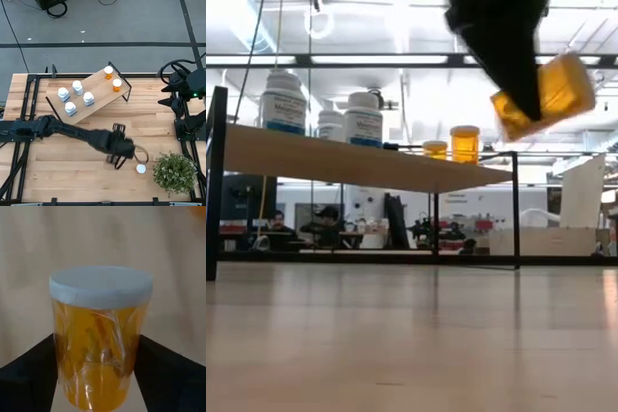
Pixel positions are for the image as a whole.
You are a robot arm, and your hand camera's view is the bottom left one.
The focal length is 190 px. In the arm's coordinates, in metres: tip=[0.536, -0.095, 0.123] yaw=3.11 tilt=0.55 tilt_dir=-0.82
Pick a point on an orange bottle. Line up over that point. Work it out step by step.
Orange bottle: at (98, 337)
Going straight down, the gripper lands at: (98, 342)
Error right in the picture ≈ 0.012 m
Error up in the picture ≈ 0.006 m
Picture right, in the arm's axes = (cos(yaw), sin(yaw)) = (cos(3.11), sin(3.11)) = (-1.000, 0.032)
Picture up, in the arm's axes = (-sin(yaw), cos(yaw)) = (-0.032, -1.000)
Move = error right * picture right + error up * picture up = 0.012 * (-1.000, 0.032) + 0.006 * (-0.032, -1.000) = (-0.012, -0.006) m
Goal = tip + move = (0.536, -0.095) + (-0.012, -0.006) = (0.524, -0.101) m
Length of the move = sqrt((-0.012)^2 + (-0.006)^2) = 0.013 m
Lined up before the move (within 0.02 m)? 0.013 < 0.02, so yes
